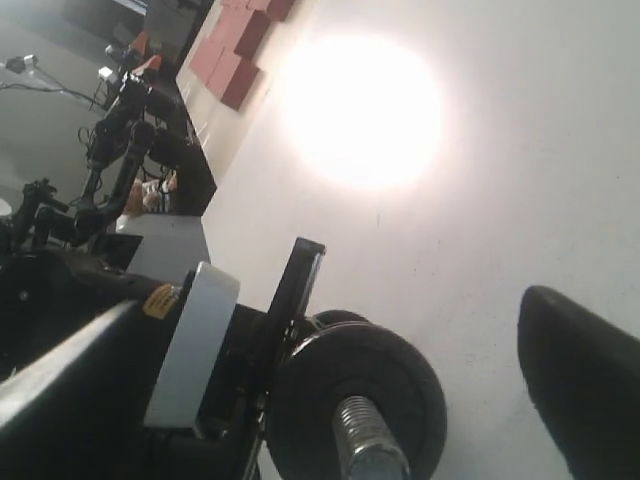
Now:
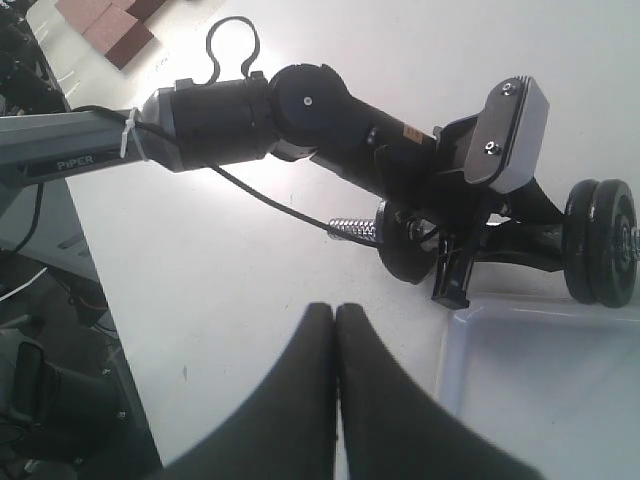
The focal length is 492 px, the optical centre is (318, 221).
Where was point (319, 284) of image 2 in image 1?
[418, 323]
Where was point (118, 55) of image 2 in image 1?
[232, 97]
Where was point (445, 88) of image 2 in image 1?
[553, 27]
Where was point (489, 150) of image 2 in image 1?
moved
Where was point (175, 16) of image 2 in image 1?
[274, 42]
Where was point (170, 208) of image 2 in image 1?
[277, 244]
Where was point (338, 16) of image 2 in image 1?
out of view
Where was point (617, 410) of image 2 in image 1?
out of view
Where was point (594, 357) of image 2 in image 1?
out of view
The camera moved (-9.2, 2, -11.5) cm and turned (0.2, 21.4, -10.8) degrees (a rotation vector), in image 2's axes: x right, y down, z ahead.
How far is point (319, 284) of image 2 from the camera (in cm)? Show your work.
In image 1: (418, 323)
Lens distortion: small
Corrected for the turn = (418, 323) rotated by (-0.2, -21.4, 10.8) degrees = (212, 324)
Disparity in x = 212 - 319 = -107 px
Pixels from centre = 212 - 318 = -106 px
Depth = (focal length × move right - pixels from centre × move ahead) / disparity = (492 × (-9.2) - (-106) × (-11.5)) / (-107) = (-4526.4 - 1219) / (-107) = -5745.4 / (-107) = 53.7 cm
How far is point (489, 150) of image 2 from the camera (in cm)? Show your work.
In image 1: it moved, so can't triangulate
Depth by eye ≈ 29.6 cm
